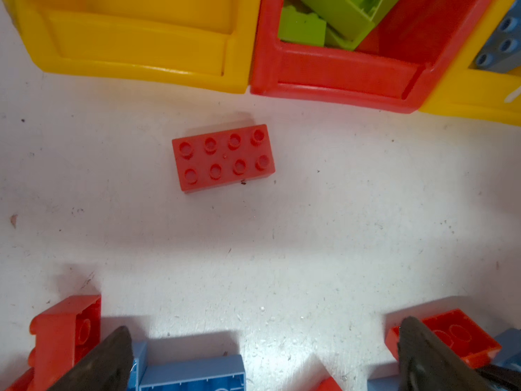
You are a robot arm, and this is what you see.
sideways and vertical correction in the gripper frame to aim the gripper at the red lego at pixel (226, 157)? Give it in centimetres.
Left 1 centimetre, then up 5 centimetres.

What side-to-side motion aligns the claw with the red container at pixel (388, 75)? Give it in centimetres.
Right 9 centimetres.

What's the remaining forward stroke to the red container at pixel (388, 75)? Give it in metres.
0.11 metres.

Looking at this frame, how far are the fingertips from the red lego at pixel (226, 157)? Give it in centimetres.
10 centimetres.

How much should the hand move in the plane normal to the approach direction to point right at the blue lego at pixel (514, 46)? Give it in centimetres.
Right 21 centimetres, then up 11 centimetres.

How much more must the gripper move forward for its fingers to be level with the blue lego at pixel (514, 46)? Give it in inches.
6 inches.

